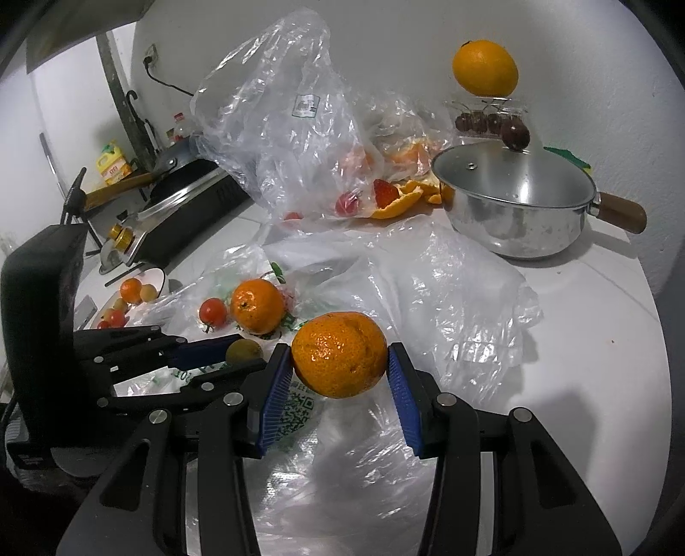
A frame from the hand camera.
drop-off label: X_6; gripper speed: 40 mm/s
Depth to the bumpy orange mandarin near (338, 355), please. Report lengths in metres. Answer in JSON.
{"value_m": 0.104}
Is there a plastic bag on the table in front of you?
Yes, a clear plastic bag is spread out on the table.
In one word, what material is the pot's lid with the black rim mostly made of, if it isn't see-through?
Glass; it's see-through
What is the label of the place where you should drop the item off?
It's X_6
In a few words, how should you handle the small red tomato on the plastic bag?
Gently, without squeezing it
